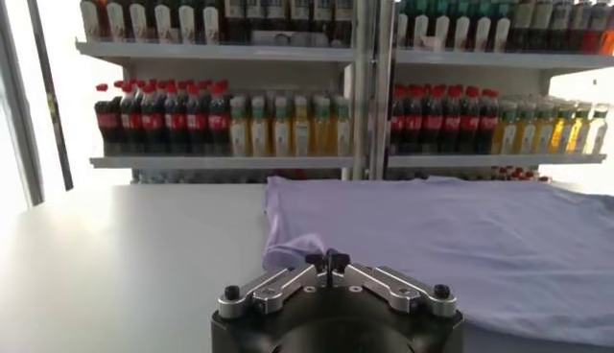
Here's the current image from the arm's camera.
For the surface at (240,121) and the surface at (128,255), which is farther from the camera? surface at (240,121)
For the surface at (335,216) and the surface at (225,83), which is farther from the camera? surface at (225,83)
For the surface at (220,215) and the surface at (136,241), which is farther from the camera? surface at (220,215)
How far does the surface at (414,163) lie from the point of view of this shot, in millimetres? 1138
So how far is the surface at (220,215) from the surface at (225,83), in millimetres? 893
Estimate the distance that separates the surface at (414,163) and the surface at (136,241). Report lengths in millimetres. 977
